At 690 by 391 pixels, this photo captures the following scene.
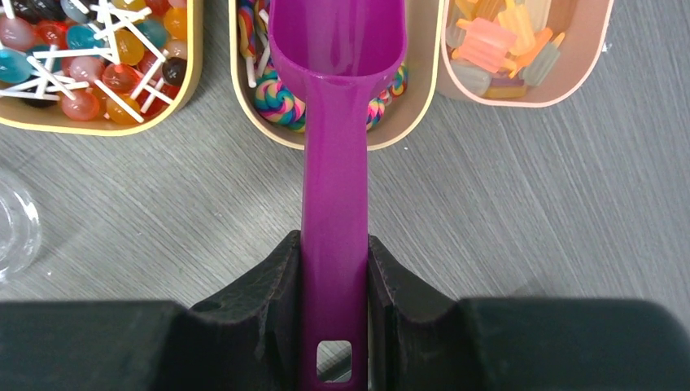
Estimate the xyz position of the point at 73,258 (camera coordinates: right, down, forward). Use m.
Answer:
(-0.160, 0.035, 0.209)

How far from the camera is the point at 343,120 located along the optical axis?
11.4 cm

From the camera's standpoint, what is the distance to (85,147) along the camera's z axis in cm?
19.3

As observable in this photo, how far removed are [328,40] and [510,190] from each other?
195 mm

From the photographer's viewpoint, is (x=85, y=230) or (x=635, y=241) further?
(x=635, y=241)

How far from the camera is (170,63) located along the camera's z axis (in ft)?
0.55

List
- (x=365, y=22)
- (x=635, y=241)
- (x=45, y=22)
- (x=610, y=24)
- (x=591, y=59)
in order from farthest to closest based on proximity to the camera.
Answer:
(x=635, y=241) > (x=610, y=24) > (x=591, y=59) > (x=45, y=22) > (x=365, y=22)

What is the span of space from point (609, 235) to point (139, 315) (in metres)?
0.37

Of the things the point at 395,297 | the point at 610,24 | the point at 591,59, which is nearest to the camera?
the point at 395,297

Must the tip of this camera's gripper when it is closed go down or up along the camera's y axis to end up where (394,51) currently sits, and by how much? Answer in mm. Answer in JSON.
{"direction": "up", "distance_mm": 73}

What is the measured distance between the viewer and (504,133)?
0.25m

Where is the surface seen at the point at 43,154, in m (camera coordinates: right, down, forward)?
(-0.162, -0.025, 0.190)

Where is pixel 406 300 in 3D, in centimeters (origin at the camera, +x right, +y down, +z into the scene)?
(1.5, 2.2, 7.9)

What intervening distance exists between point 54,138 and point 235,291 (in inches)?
6.87

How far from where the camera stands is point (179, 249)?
22.2 centimetres

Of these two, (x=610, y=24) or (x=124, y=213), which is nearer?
(x=124, y=213)

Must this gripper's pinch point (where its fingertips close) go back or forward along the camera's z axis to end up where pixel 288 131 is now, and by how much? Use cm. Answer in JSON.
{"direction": "forward", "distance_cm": 4.5}

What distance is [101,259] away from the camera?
21.3 centimetres

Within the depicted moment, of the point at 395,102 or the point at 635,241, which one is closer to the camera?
the point at 395,102

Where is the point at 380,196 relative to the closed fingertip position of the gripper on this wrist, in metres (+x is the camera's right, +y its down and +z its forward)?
(0.031, -0.020, 0.095)

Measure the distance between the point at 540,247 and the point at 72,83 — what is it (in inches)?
13.06

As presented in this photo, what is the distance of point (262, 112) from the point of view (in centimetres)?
18.6

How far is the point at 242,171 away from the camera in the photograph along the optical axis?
217mm

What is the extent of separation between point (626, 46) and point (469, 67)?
14.3 centimetres

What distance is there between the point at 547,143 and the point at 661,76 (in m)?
0.11

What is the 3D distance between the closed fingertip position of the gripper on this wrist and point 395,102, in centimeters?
10.3

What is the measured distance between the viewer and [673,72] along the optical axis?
0.890 feet
